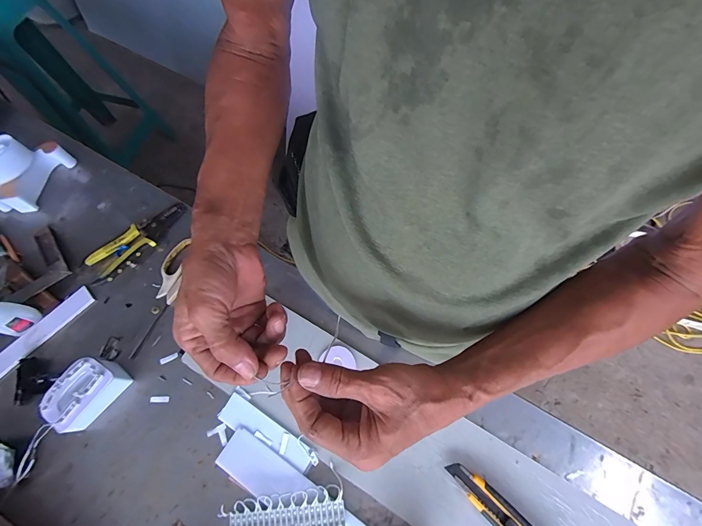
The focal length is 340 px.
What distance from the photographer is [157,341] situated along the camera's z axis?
499 millimetres

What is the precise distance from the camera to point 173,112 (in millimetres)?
1697

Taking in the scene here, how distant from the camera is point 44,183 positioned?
600 millimetres

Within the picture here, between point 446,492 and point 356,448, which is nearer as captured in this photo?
point 356,448

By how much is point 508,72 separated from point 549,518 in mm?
484

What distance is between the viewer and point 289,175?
0.435 meters

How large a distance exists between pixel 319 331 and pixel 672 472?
1.313 meters

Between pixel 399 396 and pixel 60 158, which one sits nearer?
pixel 399 396

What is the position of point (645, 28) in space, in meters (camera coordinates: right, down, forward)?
(0.115, -0.091, 0.134)

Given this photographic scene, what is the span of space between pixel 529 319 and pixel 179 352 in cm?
45.0

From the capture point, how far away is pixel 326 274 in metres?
0.355

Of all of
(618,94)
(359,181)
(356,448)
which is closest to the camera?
(618,94)

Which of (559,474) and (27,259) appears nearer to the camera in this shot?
(559,474)

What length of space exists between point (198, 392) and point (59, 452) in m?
0.188

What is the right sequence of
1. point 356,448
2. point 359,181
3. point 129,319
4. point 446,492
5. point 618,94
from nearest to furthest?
point 618,94, point 356,448, point 359,181, point 446,492, point 129,319

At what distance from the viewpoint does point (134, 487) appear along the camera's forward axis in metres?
0.429

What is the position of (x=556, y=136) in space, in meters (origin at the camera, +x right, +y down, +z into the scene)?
(0.107, -0.066, 0.180)

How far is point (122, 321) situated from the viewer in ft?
1.672

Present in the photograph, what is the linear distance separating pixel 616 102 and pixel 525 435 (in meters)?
0.422

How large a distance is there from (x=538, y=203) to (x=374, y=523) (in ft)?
1.330

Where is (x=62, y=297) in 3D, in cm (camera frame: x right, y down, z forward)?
(-43.7, 5.3, 52.1)

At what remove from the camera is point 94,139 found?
1.429m

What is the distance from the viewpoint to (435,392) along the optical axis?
0.256m
